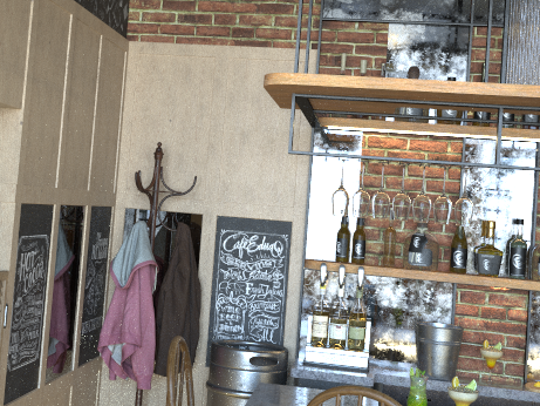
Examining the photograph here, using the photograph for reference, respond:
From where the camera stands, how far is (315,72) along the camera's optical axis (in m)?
5.29

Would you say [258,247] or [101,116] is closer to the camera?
[101,116]

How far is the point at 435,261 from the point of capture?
5.10m

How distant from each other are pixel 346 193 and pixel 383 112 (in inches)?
24.1

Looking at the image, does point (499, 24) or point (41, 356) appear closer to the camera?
point (41, 356)

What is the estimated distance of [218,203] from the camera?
5325 millimetres

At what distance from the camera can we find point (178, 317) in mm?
5075

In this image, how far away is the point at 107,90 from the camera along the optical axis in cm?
503

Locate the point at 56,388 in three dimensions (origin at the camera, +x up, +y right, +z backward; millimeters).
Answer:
(-825, -941, -4558)

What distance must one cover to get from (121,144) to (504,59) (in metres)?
2.27

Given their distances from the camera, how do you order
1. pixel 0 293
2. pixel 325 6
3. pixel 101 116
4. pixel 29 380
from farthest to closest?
pixel 325 6 > pixel 101 116 > pixel 29 380 > pixel 0 293

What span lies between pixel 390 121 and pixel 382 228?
54 cm

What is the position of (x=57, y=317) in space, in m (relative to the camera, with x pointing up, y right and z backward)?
(-0.51, -0.93, -4.51)

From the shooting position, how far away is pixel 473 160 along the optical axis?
5.22 m

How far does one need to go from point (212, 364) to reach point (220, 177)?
95 centimetres

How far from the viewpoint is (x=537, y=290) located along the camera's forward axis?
5.02 meters

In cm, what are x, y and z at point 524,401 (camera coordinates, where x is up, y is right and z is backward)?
(-89, 113, -495)

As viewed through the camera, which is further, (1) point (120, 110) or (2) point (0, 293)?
(1) point (120, 110)

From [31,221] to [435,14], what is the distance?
93.3 inches

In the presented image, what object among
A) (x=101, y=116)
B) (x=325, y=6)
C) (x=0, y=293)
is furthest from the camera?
(x=325, y=6)

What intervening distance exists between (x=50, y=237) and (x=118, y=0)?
1.46 m

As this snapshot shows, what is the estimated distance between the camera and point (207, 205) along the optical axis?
17.5 feet

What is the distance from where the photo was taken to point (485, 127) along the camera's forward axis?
5.10 m
